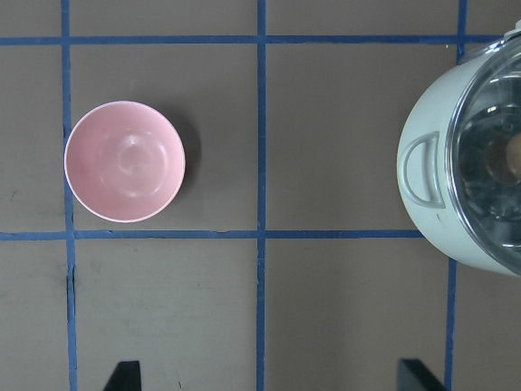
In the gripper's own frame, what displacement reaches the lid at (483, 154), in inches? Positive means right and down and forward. (10.7, -3.8, 12.8)
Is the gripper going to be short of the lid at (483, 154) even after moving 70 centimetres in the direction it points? No
